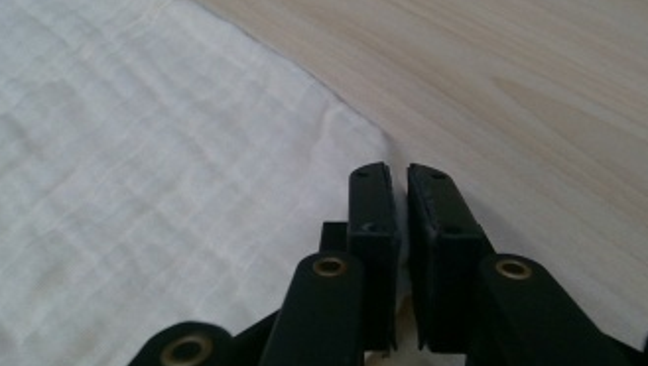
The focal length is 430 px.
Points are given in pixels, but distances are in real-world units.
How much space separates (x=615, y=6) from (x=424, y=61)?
2.81 inches

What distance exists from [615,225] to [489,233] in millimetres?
33

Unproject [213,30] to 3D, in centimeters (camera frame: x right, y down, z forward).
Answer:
(-4.0, -5.5, 15.6)

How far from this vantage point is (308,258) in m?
0.072

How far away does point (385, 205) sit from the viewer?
0.083 m

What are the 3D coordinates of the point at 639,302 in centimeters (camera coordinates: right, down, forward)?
(7.7, 2.9, 10.0)

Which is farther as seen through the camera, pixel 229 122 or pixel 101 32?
pixel 101 32

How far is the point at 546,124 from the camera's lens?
124mm

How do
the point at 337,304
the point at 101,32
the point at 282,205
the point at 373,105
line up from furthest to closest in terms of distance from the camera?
the point at 101,32
the point at 373,105
the point at 282,205
the point at 337,304

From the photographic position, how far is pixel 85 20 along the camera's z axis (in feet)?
0.544

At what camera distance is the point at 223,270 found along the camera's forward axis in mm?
99

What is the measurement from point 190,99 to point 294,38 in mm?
41

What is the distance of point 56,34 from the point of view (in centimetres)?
16.4

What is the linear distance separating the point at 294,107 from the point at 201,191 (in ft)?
0.126

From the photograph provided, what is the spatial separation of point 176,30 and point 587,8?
0.147 metres

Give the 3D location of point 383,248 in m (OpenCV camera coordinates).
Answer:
(0.010, 0.011, 0.073)

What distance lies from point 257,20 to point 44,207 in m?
0.091

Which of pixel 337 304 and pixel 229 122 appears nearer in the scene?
pixel 337 304

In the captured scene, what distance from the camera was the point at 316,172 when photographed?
0.113 meters

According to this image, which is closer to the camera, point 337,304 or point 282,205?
point 337,304

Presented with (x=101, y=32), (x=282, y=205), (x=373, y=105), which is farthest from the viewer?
(x=101, y=32)

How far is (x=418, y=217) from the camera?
0.082 meters

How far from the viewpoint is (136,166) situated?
13.5 cm
